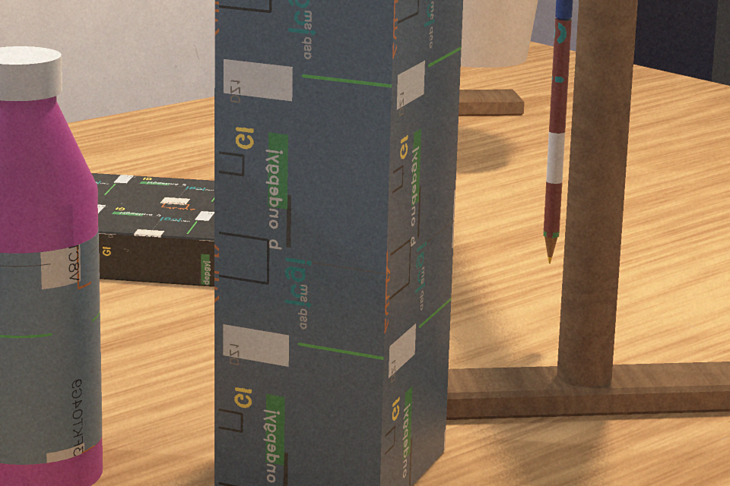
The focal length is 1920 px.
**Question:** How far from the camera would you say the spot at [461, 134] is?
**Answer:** 122.7 centimetres

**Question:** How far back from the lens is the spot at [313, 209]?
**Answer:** 66.4 centimetres

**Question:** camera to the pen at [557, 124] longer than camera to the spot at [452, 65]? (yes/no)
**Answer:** Yes

